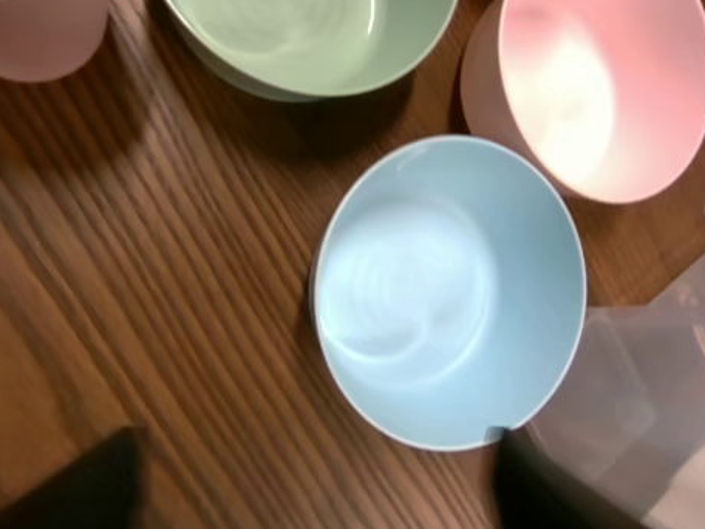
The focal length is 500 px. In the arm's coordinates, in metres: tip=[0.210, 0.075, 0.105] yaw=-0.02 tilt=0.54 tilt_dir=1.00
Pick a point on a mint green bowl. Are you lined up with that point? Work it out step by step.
Mint green bowl: pixel (299, 47)
Going straight down, the gripper lands at: (229, 352)
Gap right in the image ≈ 0.027 m
Gap up in the image ≈ 0.132 m
Image right, in the arm's axes = (cos(yaw), sin(yaw)) = (cos(-0.02), sin(-0.02)) = (1.000, -0.020)
Image up, in the arm's axes = (-sin(yaw), cos(yaw)) = (0.020, 1.000)
Move = gap right × image right + gap up × image up = 0.027 × (1.000, -0.020) + 0.132 × (0.020, 1.000) = (0.030, 0.131) m
New position = tip + move = (0.210, 0.075) + (0.030, 0.131) = (0.240, 0.206) m
Length of the move = √(0.030² + 0.131²) = 0.134 m
Lined up (within 0.02 m)? 0.134 ≥ 0.02, so no
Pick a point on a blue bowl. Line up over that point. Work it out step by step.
Blue bowl: pixel (450, 274)
Going straight down, the gripper lands at: (229, 352)
Gap right in the image ≈ 0.101 m
Gap up in the image ≈ 0.034 m
Image right, in the arm's axes = (cos(yaw), sin(yaw)) = (cos(-0.02), sin(-0.02)) = (1.000, -0.020)
Image up, in the arm's axes = (-sin(yaw), cos(yaw)) = (0.020, 1.000)
Move = gap right × image right + gap up × image up = 0.101 × (1.000, -0.020) + 0.034 × (0.020, 1.000) = (0.102, 0.032) m
New position = tip + move = (0.210, 0.075) + (0.102, 0.032) = (0.312, 0.107) m
Length of the move = √(0.102² + 0.032²) = 0.107 m
Lined up before moving (within 0.02 m)? 0.107 ≥ 0.02, so no
